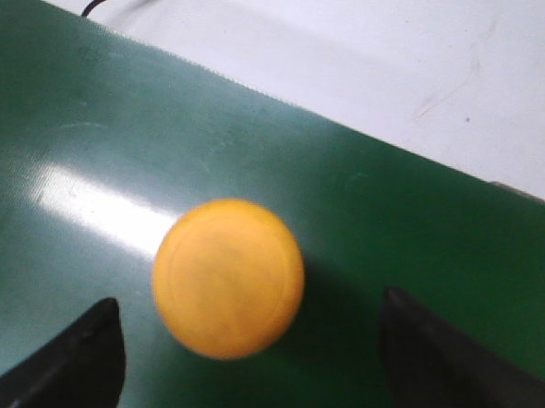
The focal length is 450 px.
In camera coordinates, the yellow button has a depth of 11 cm.
